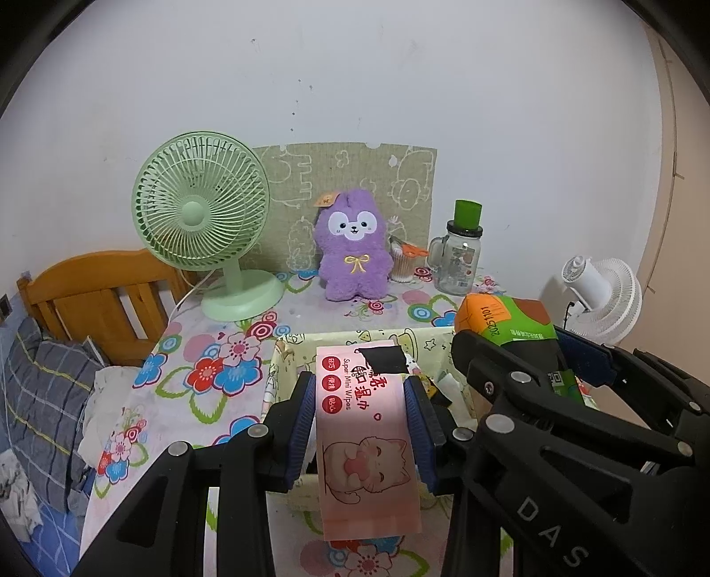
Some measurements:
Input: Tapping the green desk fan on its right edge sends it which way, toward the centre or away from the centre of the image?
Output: away from the centre
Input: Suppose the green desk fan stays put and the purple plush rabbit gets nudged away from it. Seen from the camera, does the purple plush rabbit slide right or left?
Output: right
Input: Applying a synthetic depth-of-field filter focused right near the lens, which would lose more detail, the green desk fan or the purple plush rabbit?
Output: the purple plush rabbit
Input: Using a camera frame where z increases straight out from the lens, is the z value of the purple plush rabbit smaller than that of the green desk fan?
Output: no
